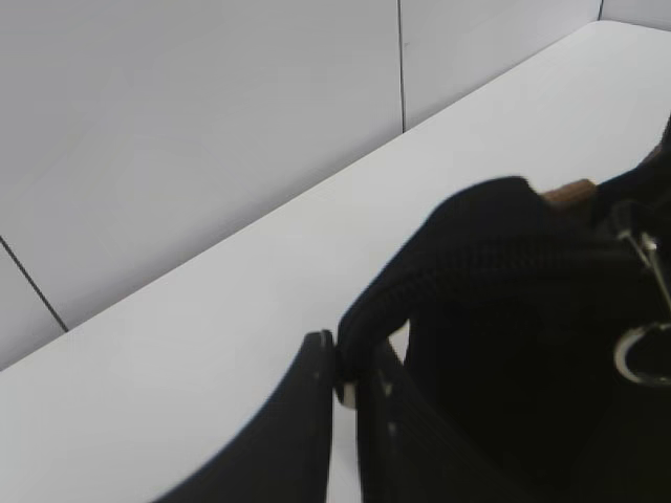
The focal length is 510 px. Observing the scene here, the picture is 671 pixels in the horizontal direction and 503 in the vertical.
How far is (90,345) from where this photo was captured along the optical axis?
390 millimetres

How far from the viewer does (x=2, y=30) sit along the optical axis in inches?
12.27

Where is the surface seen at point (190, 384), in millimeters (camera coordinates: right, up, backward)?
(-102, -101, -355)

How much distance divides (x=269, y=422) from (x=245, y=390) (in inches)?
11.10

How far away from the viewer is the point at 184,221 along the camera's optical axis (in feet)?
1.492

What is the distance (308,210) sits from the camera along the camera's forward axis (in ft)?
1.594

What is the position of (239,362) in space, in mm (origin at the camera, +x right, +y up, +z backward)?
(-70, -88, -365)

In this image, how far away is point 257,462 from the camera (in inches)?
2.73

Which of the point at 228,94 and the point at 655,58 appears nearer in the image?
the point at 228,94

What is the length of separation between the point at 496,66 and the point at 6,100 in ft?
1.754

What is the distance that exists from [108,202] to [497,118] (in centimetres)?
40.9

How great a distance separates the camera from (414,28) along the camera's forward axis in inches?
20.86

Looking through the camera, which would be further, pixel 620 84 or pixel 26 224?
pixel 620 84

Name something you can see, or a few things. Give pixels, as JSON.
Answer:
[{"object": "zipper", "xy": [493, 258]}, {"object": "silver ring clasp", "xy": [639, 350]}]

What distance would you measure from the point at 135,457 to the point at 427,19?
47.3cm

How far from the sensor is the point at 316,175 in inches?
20.99

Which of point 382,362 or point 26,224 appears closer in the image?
point 382,362

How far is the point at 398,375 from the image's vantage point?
9.6 cm
